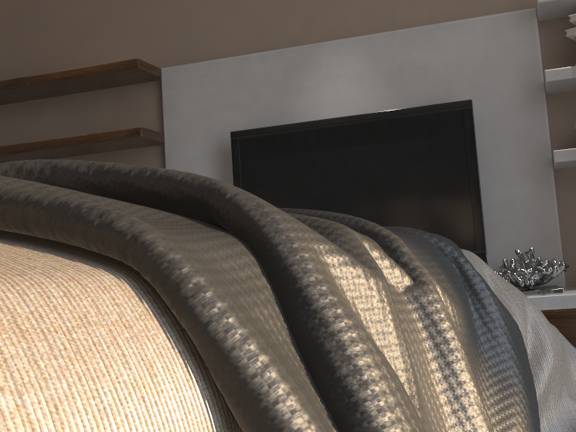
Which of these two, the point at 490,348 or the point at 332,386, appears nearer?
the point at 332,386

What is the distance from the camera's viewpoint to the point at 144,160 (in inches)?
138

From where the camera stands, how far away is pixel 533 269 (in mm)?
2487

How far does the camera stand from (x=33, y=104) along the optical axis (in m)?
3.77

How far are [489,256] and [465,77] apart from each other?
79cm

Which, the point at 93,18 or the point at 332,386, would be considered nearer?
the point at 332,386

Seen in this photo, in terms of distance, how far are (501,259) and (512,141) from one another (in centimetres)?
50

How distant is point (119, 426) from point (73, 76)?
131 inches

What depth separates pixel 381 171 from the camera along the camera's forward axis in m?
2.86

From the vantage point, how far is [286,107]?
3.19 meters

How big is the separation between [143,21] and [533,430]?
3270 mm

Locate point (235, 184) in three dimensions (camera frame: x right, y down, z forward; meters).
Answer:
(-0.23, -0.14, 3.11)

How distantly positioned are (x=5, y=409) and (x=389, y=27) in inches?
118

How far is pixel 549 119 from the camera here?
2.78 metres

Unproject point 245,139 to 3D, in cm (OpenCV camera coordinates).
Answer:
(-19, -35, 311)

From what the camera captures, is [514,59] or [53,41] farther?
[53,41]

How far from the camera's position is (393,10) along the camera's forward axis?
10.0 ft

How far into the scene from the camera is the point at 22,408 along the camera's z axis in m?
0.28

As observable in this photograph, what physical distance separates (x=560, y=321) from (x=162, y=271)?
222 centimetres

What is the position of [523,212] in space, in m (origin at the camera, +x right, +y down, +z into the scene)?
(0.99, -0.01, 2.76)

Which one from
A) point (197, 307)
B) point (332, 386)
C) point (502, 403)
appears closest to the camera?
point (197, 307)

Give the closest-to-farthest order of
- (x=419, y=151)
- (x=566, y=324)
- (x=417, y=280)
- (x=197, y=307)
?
(x=197, y=307)
(x=417, y=280)
(x=566, y=324)
(x=419, y=151)

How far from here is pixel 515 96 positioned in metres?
2.80
